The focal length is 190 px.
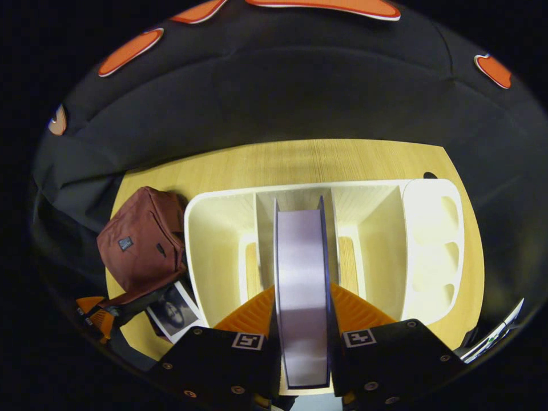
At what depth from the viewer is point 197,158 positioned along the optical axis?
45.9cm

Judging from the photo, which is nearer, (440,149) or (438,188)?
(438,188)

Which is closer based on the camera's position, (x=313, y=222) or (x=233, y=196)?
(x=313, y=222)

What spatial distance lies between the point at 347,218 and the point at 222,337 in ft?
0.835

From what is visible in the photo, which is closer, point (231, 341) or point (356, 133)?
point (231, 341)

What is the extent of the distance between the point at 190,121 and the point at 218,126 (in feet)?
0.210

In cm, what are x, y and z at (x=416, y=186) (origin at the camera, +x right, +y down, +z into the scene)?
(16.0, -2.6, 15.9)

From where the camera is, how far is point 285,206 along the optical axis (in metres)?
0.209

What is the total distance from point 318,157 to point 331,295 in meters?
0.352

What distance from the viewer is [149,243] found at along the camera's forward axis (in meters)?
0.286

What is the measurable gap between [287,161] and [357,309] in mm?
369

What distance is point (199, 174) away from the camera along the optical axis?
17.23 inches

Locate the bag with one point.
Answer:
[144, 246]

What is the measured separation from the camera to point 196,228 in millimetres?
200

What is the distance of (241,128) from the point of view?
1.208 feet

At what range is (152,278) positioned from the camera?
10.32 inches

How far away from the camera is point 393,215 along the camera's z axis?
18.7 centimetres

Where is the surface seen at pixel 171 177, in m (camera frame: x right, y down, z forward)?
(-0.287, -0.088, 0.447)
